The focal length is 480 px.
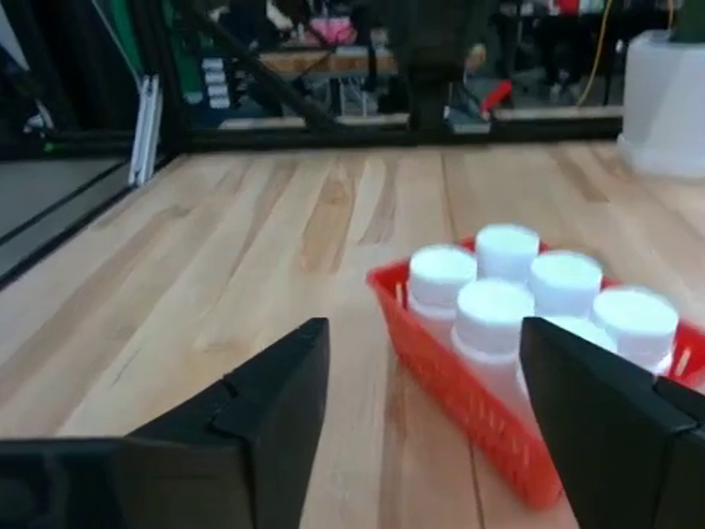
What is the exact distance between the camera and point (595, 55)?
3706mm

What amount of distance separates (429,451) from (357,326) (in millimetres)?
110

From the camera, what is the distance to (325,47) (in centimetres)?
165.2

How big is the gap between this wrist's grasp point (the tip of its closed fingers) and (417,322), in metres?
0.13

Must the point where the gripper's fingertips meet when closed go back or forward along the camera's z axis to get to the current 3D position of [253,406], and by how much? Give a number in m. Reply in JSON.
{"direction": "back", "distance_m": 0.041}

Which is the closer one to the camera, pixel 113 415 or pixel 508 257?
pixel 508 257

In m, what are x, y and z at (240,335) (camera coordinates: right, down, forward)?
(-0.075, 0.048, 0.332)

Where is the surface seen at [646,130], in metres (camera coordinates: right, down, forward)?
(0.328, -0.150, 0.504)

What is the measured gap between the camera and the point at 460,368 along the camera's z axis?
211 millimetres

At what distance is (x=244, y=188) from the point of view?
1.878 ft

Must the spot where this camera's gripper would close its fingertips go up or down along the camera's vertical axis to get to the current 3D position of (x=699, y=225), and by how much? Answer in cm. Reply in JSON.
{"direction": "up", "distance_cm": 5.3}

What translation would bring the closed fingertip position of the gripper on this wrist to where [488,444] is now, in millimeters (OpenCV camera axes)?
(44, 66, 110)

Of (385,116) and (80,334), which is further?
(385,116)

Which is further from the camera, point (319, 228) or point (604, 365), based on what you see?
point (319, 228)

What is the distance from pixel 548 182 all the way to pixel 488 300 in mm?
358

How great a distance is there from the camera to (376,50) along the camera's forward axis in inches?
61.09

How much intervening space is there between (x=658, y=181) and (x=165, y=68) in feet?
2.05

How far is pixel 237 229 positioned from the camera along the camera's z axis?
0.48 metres

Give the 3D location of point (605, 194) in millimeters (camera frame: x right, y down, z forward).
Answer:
(267, -74, 483)

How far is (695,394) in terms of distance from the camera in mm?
66

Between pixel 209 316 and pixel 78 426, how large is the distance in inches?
4.18

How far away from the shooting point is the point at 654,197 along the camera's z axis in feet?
1.53

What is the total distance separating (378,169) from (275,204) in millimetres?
146

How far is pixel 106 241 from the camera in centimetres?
47.6

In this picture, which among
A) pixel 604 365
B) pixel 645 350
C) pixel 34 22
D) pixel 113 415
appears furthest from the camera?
pixel 34 22

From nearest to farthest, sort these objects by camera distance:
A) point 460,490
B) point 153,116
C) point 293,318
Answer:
point 460,490, point 293,318, point 153,116
